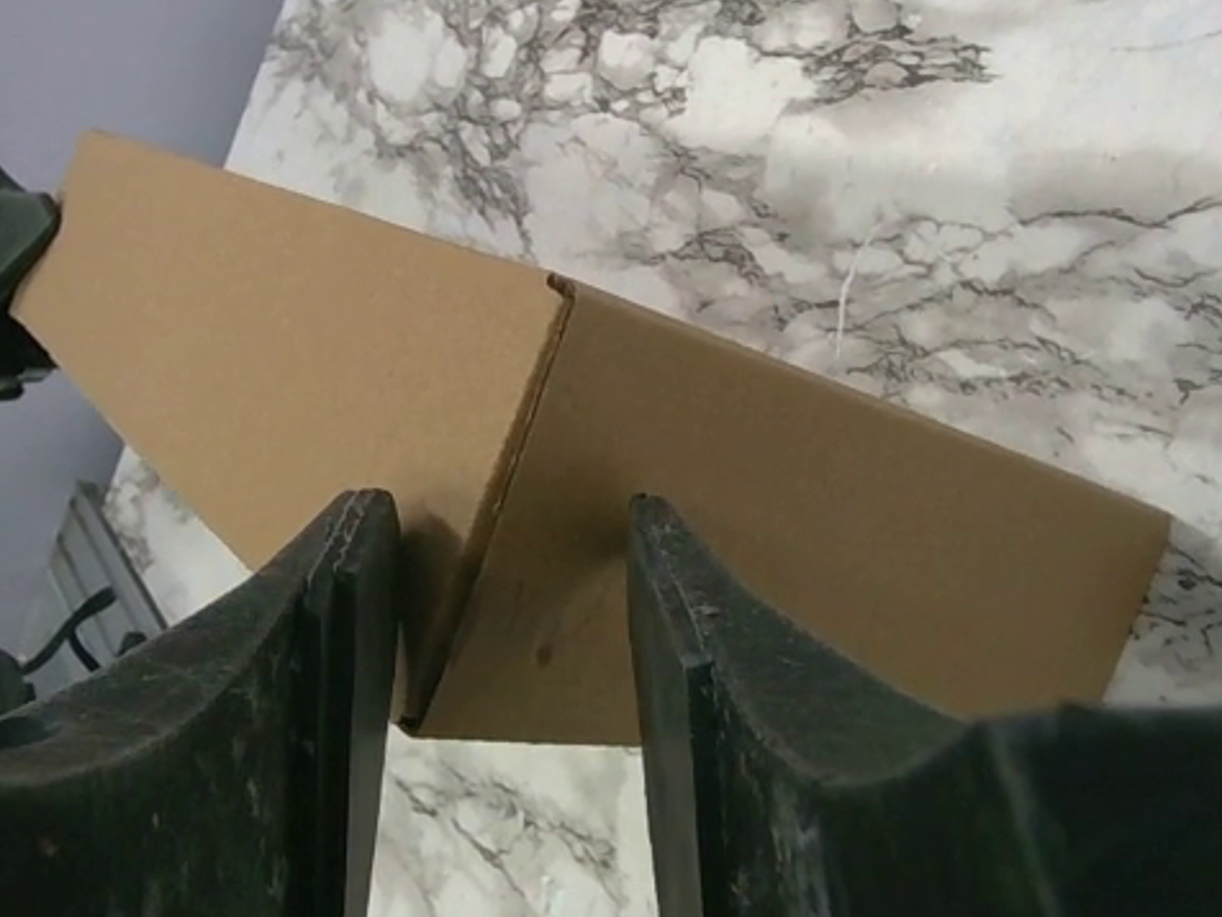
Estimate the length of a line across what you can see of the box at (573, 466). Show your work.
Real size ≈ 6.2 cm
Opposite edges: (469, 737), (636, 305)
Size in the image = √((636 - 469)² + (737 - 305)²) = 463 px
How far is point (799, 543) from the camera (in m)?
0.180
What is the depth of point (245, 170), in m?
0.714
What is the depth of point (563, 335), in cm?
14.7
